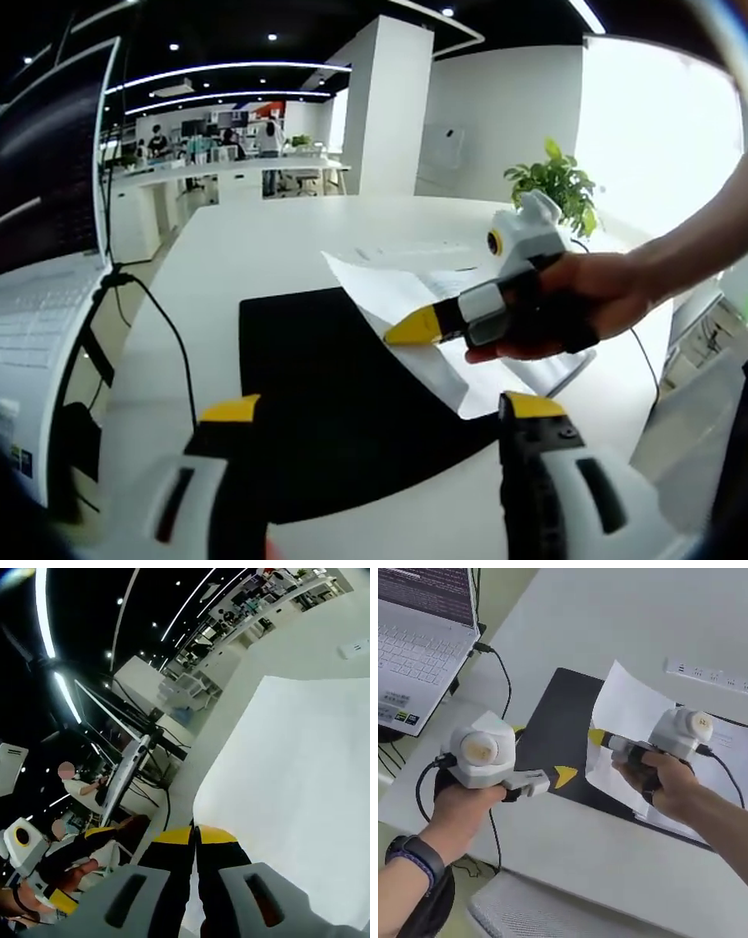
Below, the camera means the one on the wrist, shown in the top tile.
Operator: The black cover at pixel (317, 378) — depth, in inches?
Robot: 10.9 in
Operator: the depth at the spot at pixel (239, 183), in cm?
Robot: 199.1 cm
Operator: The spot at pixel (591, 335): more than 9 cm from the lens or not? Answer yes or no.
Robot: yes
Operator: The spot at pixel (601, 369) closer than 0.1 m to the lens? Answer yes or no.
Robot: no
